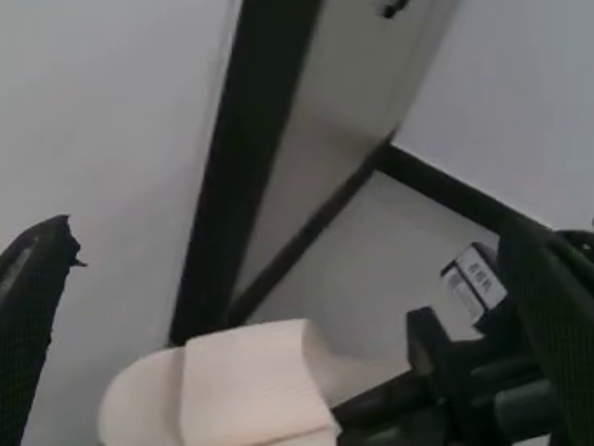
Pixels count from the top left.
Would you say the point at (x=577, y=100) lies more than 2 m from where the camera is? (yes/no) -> No.
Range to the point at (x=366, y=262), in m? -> About 1.092 m.
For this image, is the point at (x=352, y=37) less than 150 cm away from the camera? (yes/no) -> Yes.
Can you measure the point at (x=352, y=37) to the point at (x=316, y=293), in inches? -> About 18.5 in.
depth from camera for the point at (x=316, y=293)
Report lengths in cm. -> About 99.3 cm.
